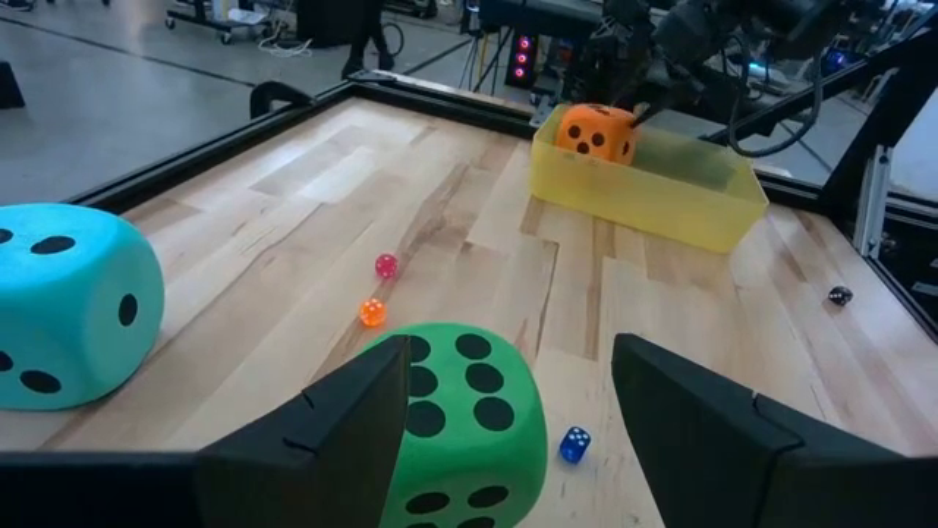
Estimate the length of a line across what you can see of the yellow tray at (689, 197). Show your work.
Real size ≈ 24.3 cm
Edge pixels: (534, 145), (763, 212)
Size in pixels = √((763 - 534)² + (212 - 145)²) = 239 px
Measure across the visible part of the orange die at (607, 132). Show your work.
Real size ≈ 9.1 cm
Edge pixels: (561, 121), (634, 139)
Size in pixels = √((634 - 561)² + (139 - 121)²) = 75 px
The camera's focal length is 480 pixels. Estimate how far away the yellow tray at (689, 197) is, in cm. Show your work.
Depth = focal length · real size / size in pixels = 480 · 24.3 / 239 = 48.8 cm
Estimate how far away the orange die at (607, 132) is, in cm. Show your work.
Depth = focal length · real size / size in pixels = 480 · 9.1 / 75 = 58.2 cm
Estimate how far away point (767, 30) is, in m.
0.469
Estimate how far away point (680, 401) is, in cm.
7.9
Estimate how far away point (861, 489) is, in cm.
4.7
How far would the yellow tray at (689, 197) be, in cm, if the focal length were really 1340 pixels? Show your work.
Depth = focal length · real size / size in pixels = 1340 · 24.3 / 239 = 136.2 cm
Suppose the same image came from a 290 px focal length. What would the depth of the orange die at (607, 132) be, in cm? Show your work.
Depth = focal length · real size / size in pixels = 290 · 9.1 / 75 = 35.2 cm
